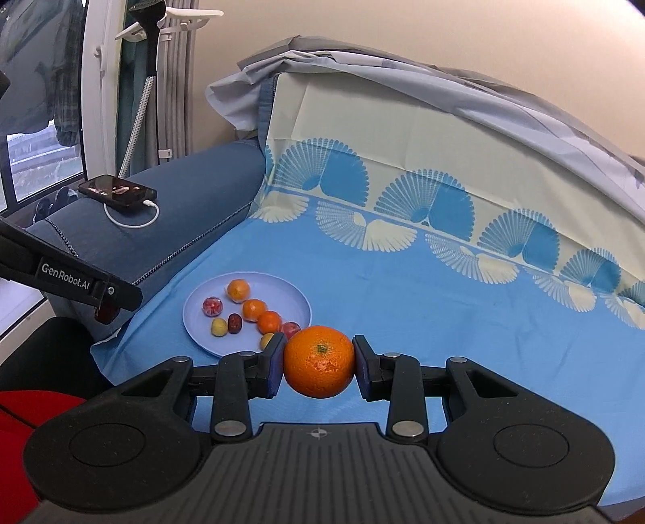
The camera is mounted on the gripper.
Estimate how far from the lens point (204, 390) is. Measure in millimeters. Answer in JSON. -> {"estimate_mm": 87}
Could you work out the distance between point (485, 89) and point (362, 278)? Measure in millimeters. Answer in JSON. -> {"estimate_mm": 640}
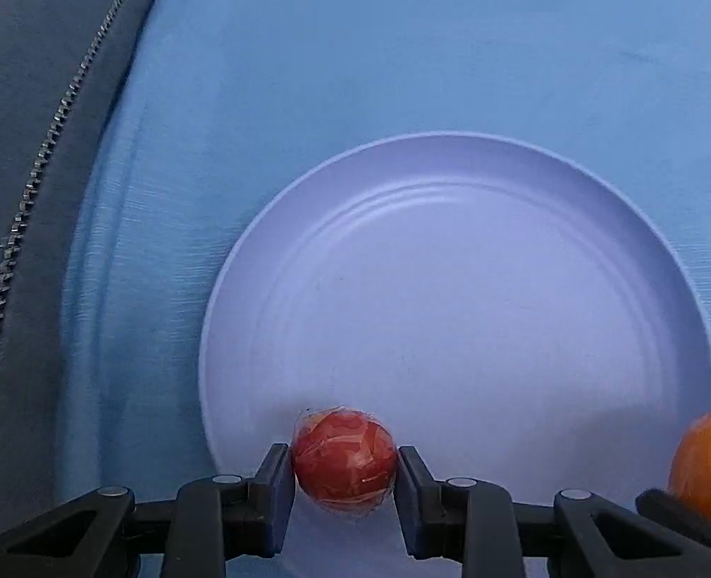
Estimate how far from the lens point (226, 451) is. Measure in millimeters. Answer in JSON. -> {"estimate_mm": 174}
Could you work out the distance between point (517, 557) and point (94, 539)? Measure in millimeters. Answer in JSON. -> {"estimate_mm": 68}
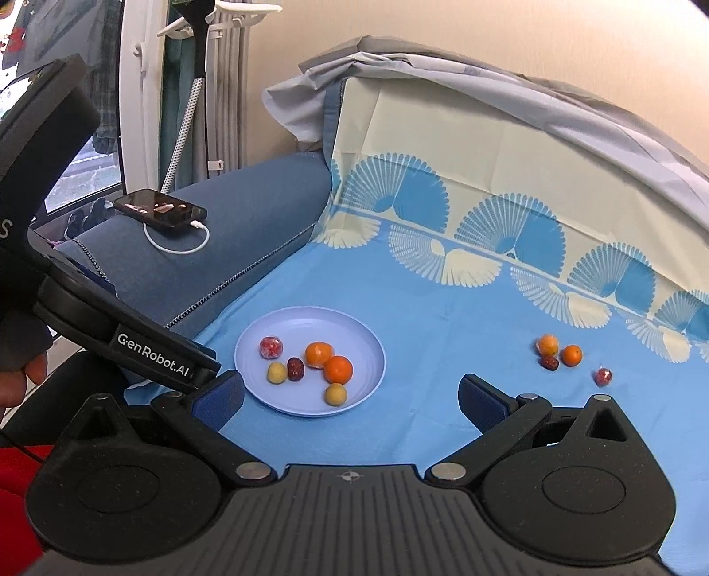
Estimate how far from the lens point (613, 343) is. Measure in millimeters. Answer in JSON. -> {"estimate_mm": 534}
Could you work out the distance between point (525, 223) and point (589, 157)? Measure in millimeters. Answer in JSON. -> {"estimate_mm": 238}
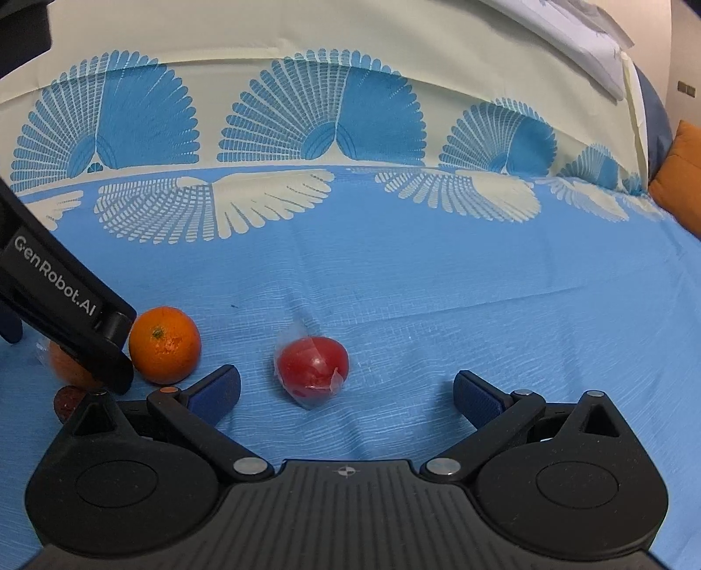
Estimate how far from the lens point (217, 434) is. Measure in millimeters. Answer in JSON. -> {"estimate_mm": 68}
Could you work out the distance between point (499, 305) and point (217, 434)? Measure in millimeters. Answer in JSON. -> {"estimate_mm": 190}
